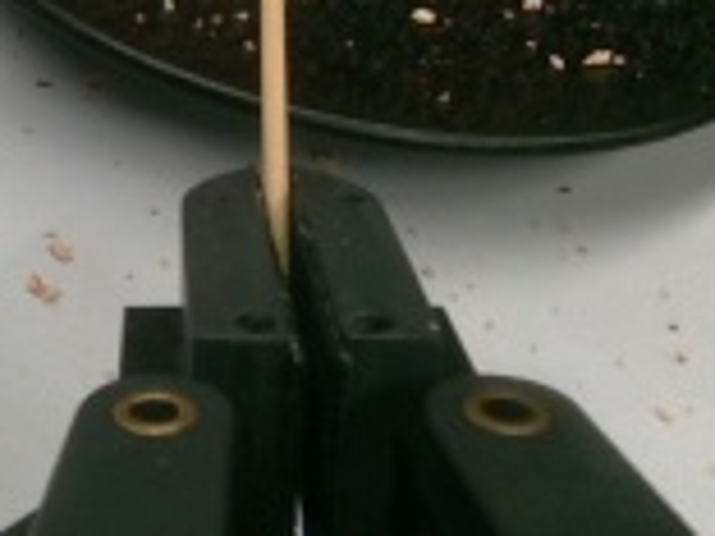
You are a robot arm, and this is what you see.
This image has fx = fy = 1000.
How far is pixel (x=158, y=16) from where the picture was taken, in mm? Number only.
170
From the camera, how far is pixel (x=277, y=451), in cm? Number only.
7.9
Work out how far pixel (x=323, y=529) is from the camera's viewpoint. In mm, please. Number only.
82
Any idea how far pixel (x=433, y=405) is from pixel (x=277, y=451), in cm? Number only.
1.4
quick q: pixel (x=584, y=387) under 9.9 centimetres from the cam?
no
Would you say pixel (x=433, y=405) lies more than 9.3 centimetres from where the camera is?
no
